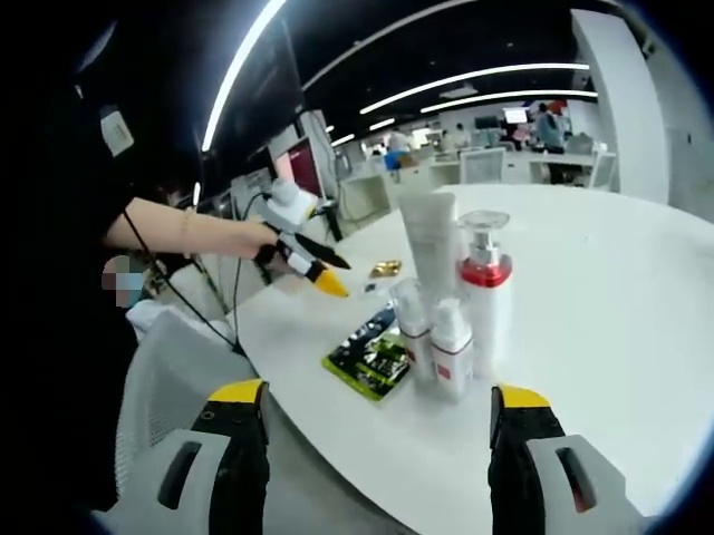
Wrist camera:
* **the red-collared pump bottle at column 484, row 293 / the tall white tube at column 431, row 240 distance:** 6.1 cm.
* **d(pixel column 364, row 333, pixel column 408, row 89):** 517.3 cm.
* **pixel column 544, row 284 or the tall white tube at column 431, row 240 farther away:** Pixel column 544, row 284.
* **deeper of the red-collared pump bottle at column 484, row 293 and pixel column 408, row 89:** Pixel column 408, row 89.
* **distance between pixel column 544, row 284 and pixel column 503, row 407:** 31.4 cm.
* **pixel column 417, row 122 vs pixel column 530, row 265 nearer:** Pixel column 530, row 265.
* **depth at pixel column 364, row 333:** 33.5 cm.
